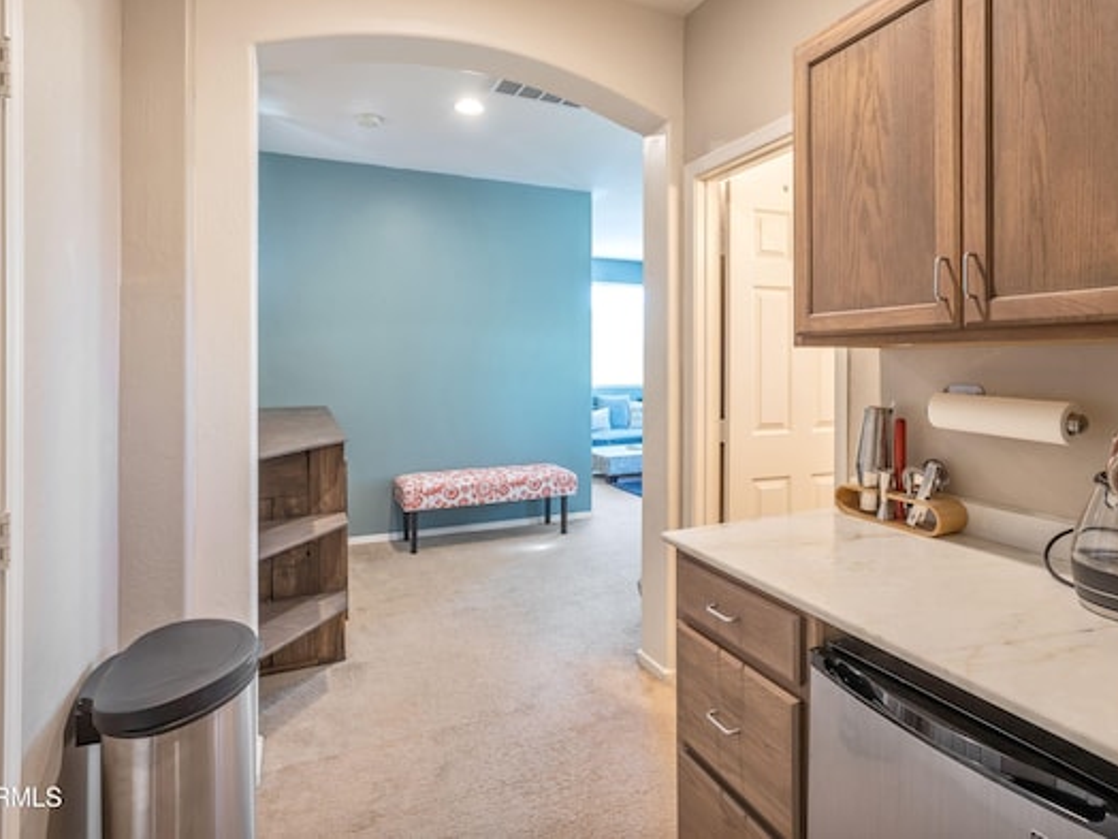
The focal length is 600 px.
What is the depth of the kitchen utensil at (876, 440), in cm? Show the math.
Opposite edges: (875, 405), (873, 486)
Actual size ≈ 22.6 cm
Apparent size = sqrt((875 - 873)^2 + (486 - 405)^2) = 81 px
Depth = focal length * actual size / apparent size = 600 * 22.6 / 81 = 167.4 cm
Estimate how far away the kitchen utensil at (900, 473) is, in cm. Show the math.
Opposite edges: (900, 417), (898, 517)
Actual size ≈ 28.0 cm
Apparent size = sqrt((900 - 898)^2 + (517 - 417)^2) = 100 px
Depth = focal length * actual size / apparent size = 600 * 28.0 / 100 = 168.0 cm
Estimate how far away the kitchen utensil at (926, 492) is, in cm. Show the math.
Opposite edges: (940, 461), (908, 523)
Actual size ≈ 18.3 cm
Apparent size = sqrt((940 - 908)^2 + (523 - 461)^2) = 70 px
Depth = focal length * actual size / apparent size = 600 * 18.3 / 70 = 156.9 cm
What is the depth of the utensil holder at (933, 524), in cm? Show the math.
Opposite edges: (834, 504), (968, 520)
Actual size ≈ 34.3 cm
Apparent size = sqrt((968 - 834)^2 + (520 - 504)^2) = 135 px
Depth = focal length * actual size / apparent size = 600 * 34.3 / 135 = 152.4 cm
